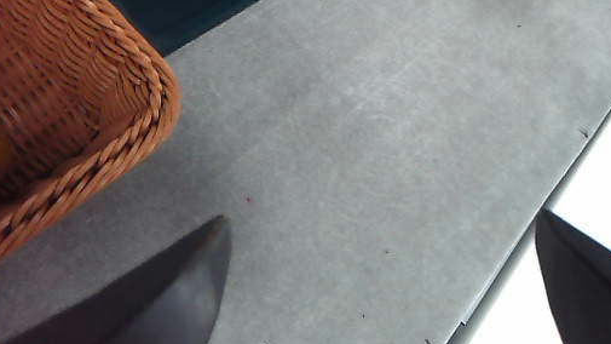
Query: Is less or more of the wicker basket located at x=84, y=98 found on the photo's right half than on its left half?
Result: less
Query: If the wicker basket located at x=84, y=98 were pushed to the right in the image, would it end up nearer the photo's centre?
Result: yes
